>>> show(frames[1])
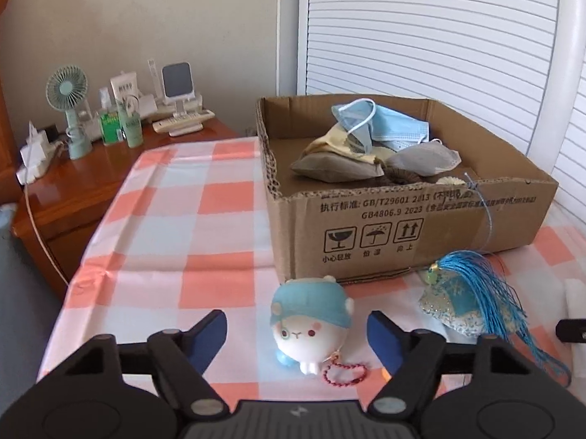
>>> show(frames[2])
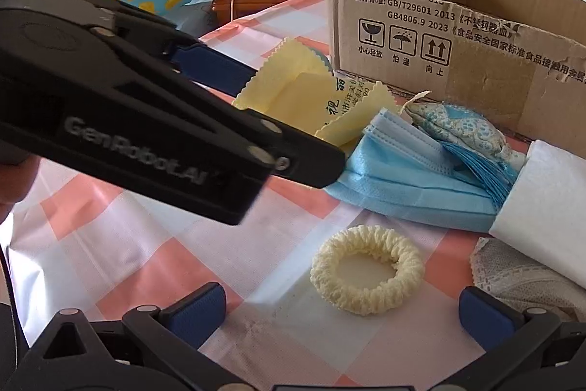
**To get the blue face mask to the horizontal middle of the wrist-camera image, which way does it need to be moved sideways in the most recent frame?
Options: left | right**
left

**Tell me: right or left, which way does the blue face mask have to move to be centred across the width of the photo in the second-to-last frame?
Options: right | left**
left

